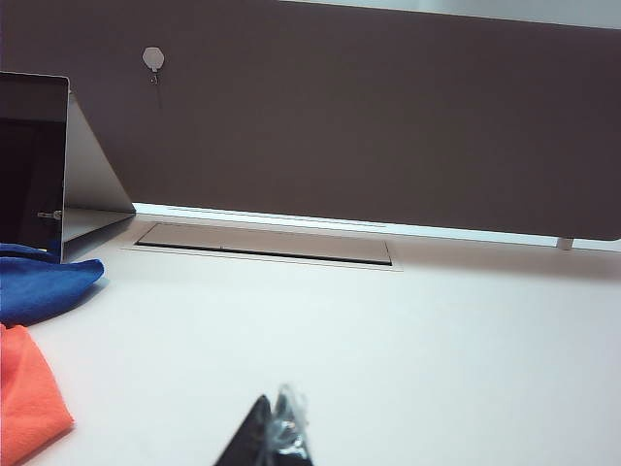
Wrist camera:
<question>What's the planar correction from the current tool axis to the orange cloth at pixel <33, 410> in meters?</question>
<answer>Left: 0.193 m; down: 0.187 m</answer>
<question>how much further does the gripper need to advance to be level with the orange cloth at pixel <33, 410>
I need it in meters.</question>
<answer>0.133 m</answer>
